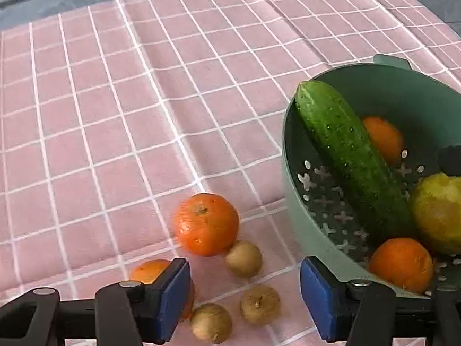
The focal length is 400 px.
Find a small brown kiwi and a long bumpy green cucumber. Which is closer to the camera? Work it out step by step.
Small brown kiwi: at (209, 322), depth: about 22.8 cm
Long bumpy green cucumber: at (371, 188), depth: about 25.8 cm
Comparison: 22.8 < 25.8
Answer: small brown kiwi
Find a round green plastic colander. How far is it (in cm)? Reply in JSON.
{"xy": [433, 115], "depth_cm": 31.5}
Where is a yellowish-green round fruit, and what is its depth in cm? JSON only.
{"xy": [450, 209], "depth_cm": 25.7}
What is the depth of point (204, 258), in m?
0.276
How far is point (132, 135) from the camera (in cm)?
33.5
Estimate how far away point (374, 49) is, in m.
0.453
